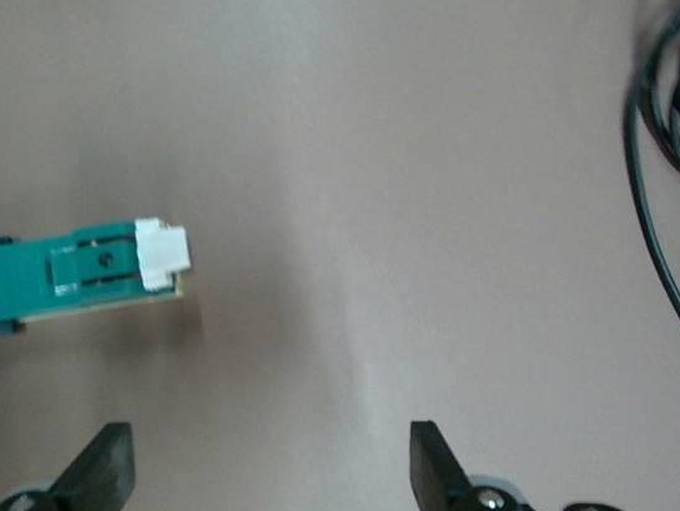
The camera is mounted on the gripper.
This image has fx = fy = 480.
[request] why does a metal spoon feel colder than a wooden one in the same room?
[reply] metal conducts heat away from your hand faster than wood does.
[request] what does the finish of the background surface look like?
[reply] plain with a soft, blurry sheen
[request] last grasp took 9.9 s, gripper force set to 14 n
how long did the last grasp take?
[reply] the last grasp took 9.9 s.
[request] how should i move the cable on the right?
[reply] lift it gently without kinking it
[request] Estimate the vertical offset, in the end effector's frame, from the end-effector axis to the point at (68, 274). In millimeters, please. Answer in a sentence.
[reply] That's 41 mm up, gripper frame.
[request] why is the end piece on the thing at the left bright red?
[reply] it's not red, it's white
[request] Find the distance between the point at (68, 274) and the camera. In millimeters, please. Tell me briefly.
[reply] Somewhere near 276 mm.
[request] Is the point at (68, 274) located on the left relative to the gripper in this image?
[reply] yes
